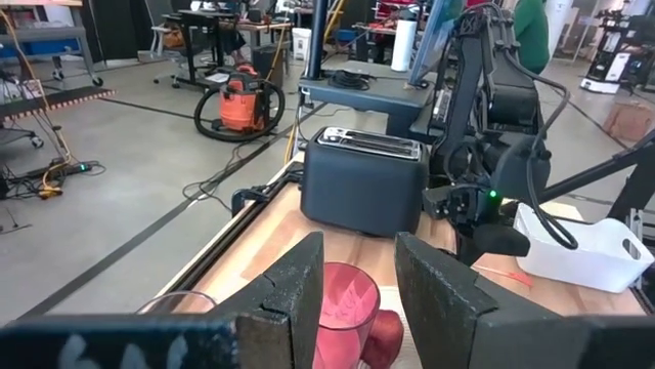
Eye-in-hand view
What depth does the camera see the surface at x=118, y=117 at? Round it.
about 348 cm

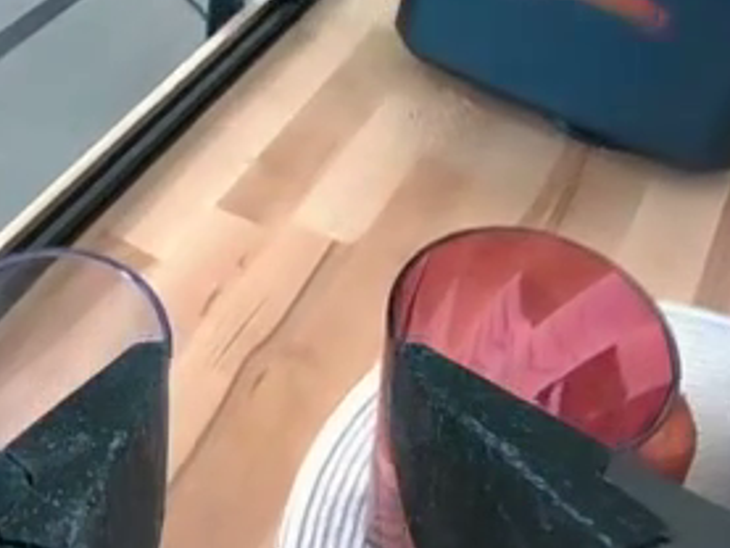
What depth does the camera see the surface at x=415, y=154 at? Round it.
about 57 cm

